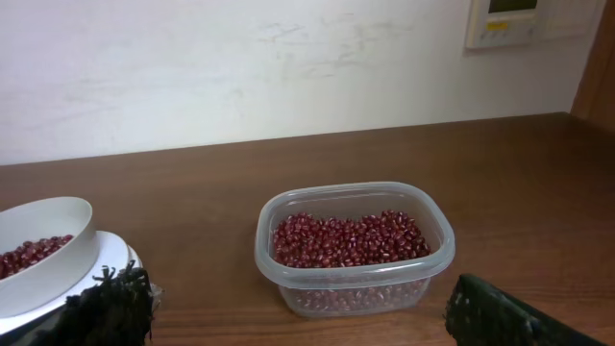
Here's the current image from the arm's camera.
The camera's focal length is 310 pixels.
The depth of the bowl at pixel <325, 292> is 247 mm.
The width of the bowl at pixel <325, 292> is 156 mm.
